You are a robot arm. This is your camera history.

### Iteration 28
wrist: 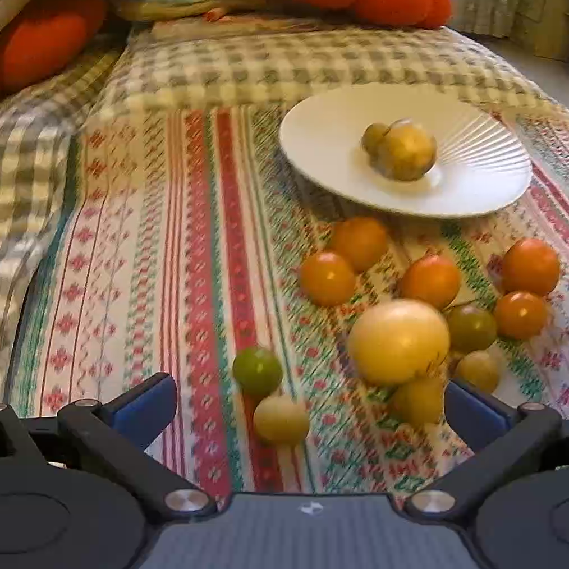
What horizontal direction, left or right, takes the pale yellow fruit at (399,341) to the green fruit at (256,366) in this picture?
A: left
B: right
A

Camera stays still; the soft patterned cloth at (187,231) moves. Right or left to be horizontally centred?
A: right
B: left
A

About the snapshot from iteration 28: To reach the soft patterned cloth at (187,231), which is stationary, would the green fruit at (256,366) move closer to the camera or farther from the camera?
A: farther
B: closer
A

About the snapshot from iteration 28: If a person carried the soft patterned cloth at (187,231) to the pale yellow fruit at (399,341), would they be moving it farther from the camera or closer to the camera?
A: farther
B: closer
B


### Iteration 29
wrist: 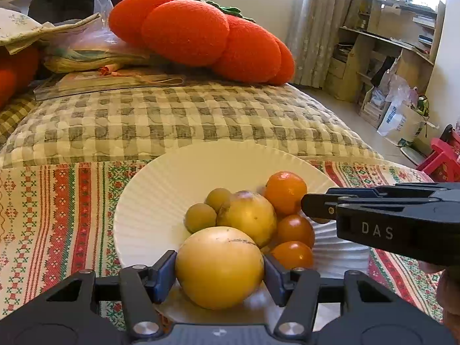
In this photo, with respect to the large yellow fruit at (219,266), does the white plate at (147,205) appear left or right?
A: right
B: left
B

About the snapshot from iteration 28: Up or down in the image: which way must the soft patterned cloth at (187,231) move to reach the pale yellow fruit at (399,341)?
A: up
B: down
B

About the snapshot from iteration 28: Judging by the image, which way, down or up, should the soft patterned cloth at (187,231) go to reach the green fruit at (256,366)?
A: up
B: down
B

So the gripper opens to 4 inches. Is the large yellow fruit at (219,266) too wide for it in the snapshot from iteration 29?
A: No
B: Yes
A

